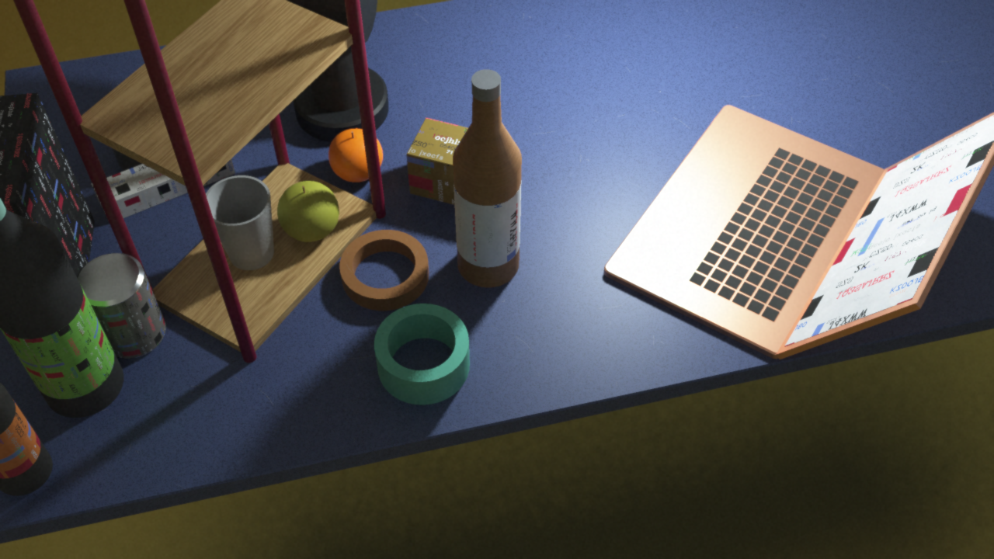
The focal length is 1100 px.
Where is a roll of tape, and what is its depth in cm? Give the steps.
Pixel: (416, 328)
Edges: (419, 303), (424, 403)
Apparent span = sqrt((424 - 419)^2 + (403 - 303)^2) = 100 px
Physical span ≈ 11.5 cm
Distance from the camera = focal length * physical span / apparent span = 1100 * 11.5 / 100 = 126.5 cm
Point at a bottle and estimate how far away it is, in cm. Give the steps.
Pixel: (487, 190)
Edges: (453, 178), (520, 178)
Apparent span = 520 - 453 = 67 px
Physical span ≈ 7.3 cm
Distance from the camera = focal length * physical span / apparent span = 1100 * 7.3 / 67 = 119.9 cm
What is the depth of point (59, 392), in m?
1.185
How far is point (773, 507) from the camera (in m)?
1.819
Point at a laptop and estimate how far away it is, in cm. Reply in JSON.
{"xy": [800, 232], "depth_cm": 137.2}
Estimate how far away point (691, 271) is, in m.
1.337
